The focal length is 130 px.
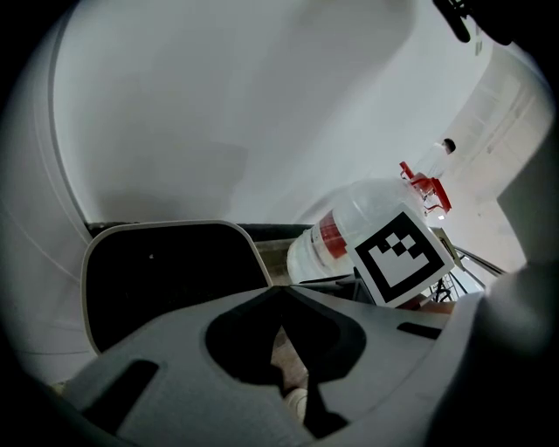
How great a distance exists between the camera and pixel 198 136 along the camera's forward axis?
0.15 meters

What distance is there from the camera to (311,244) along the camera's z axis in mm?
414

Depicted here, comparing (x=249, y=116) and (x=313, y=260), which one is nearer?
(x=249, y=116)

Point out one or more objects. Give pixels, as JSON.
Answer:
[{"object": "container", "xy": [167, 279]}]

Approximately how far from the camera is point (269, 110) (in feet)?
0.53

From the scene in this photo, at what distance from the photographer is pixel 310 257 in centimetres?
40.6

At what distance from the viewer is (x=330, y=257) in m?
0.36

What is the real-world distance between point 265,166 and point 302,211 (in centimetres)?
24.0

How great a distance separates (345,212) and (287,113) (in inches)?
11.23

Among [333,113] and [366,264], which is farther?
[333,113]

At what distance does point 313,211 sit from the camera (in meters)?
0.47

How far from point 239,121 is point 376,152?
40.9cm

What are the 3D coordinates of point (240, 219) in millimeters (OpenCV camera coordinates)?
(-107, -12, 348)

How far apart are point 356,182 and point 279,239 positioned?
0.37 m

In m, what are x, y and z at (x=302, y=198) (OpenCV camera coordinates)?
(0.067, -0.075, 0.385)

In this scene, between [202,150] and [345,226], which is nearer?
[202,150]

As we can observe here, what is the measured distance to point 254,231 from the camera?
418 millimetres

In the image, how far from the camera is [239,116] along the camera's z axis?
0.507ft
